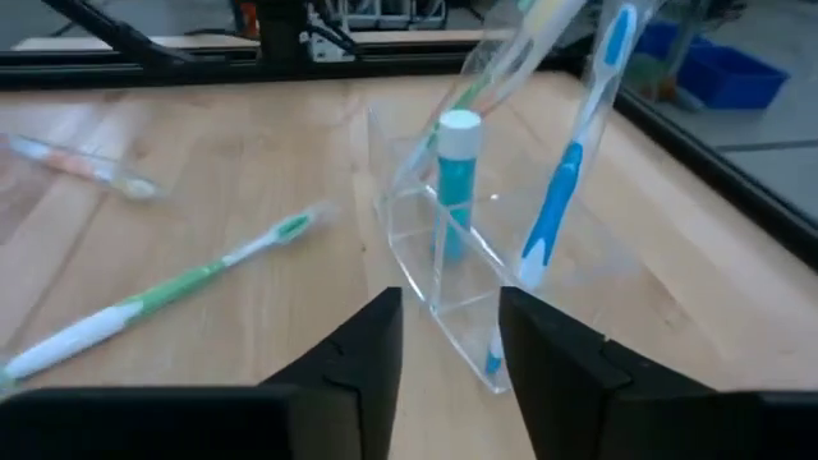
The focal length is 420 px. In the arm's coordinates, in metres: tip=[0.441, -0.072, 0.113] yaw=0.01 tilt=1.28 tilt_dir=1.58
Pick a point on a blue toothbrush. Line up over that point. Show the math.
Blue toothbrush: at (563, 192)
Where the gripper would land: below the image
Gap right in the image ≈ 0.062 m
Gap up in the image ≈ 0.091 m
Image right, in the arm's axes = (cos(yaw), sin(yaw)) = (cos(0.01), sin(0.01)) = (1.000, 0.010)
Image up, in the arm's axes = (-sin(yaw), cos(yaw)) = (-0.010, 1.000)
Move = gap right * image right + gap up * image up = 0.062 * (1.000, 0.010) + 0.091 * (-0.010, 1.000) = (0.061, 0.092) m
Target = tip + move = (0.441, -0.072) + (0.061, 0.092) = (0.502, 0.020) m
Length of the move = sqrt(0.061^2 + 0.092^2) = 0.110 m
Lined up already (within 0.02 m)? 0.110 >= 0.02, so no
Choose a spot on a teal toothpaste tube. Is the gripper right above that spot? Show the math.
Teal toothpaste tube: at (454, 166)
Where the gripper would land: below the image
Gap right in the image ≈ 0.013 m
Gap up in the image ≈ 0.127 m
Image right, in the arm's axes = (cos(yaw), sin(yaw)) = (cos(0.01), sin(0.01)) = (1.000, 0.010)
Image up, in the arm's axes = (-sin(yaw), cos(yaw)) = (-0.010, 1.000)
Move = gap right * image right + gap up * image up = 0.013 * (1.000, 0.010) + 0.127 * (-0.010, 1.000) = (0.012, 0.127) m
Target = tip + move = (0.441, -0.072) + (0.012, 0.127) = (0.453, 0.055) m
Length of the move = sqrt(0.012^2 + 0.127^2) = 0.128 m
Lined up (within 0.02 m)? 0.128 >= 0.02, so no
